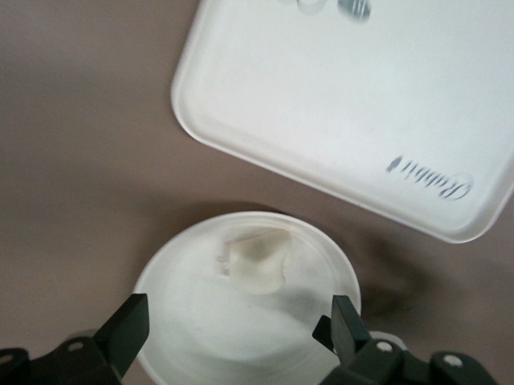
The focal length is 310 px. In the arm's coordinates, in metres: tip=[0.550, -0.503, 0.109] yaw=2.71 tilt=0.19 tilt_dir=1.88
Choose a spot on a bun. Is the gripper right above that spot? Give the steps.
Bun: pixel (259, 260)
Where the gripper would land: (231, 242)
Offset right in the picture ~ 0.024 m
Offset up in the picture ~ -0.016 m
Picture right, in the arm's axes = (cos(yaw), sin(yaw)) = (cos(2.71), sin(2.71)) = (-0.908, 0.418)
Picture up, in the arm's axes = (-sin(yaw), cos(yaw)) = (-0.418, -0.908)
Move = offset right * picture right + offset up * picture up = 0.024 * (-0.908, 0.418) + (-0.016) * (-0.418, -0.908) = (-0.015, 0.025) m
New position = tip + move = (0.550, -0.503) + (-0.015, 0.025) = (0.535, -0.478) m
Length of the move = sqrt((-0.015)**2 + 0.025**2) = 0.029 m
Lined up (within 0.02 m)? 0.029 >= 0.02, so no
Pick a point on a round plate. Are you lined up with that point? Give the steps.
Round plate: pixel (192, 328)
Where the gripper would land: (231, 242)
Offset right in the picture ~ -0.039 m
Offset up in the picture ~ -0.084 m
Picture right, in the arm's axes = (cos(yaw), sin(yaw)) = (cos(2.71), sin(2.71)) = (-0.908, 0.418)
Picture up, in the arm's axes = (-sin(yaw), cos(yaw)) = (-0.418, -0.908)
Move = offset right * picture right + offset up * picture up = -0.039 * (-0.908, 0.418) + (-0.084) * (-0.418, -0.908) = (0.071, 0.060) m
New position = tip + move = (0.550, -0.503) + (0.071, 0.060) = (0.621, -0.443) m
Length of the move = sqrt(0.071**2 + 0.060**2) = 0.093 m
Lined up (within 0.02 m)? 0.093 >= 0.02, so no
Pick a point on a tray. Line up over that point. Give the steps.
Tray: pixel (321, 104)
Where the gripper would land: (231, 242)
Offset right in the picture ~ 0.075 m
Offset up in the picture ~ 0.112 m
Picture right, in the arm's axes = (cos(yaw), sin(yaw)) = (cos(2.71), sin(2.71)) = (-0.908, 0.418)
Picture up, in the arm's axes = (-sin(yaw), cos(yaw)) = (-0.418, -0.908)
Move = offset right * picture right + offset up * picture up = 0.075 * (-0.908, 0.418) + 0.112 * (-0.418, -0.908) = (-0.115, -0.070) m
New position = tip + move = (0.550, -0.503) + (-0.115, -0.070) = (0.435, -0.573) m
Length of the move = sqrt((-0.115)**2 + (-0.070)**2) = 0.135 m
Lined up before moving (within 0.02 m)? 0.135 >= 0.02, so no
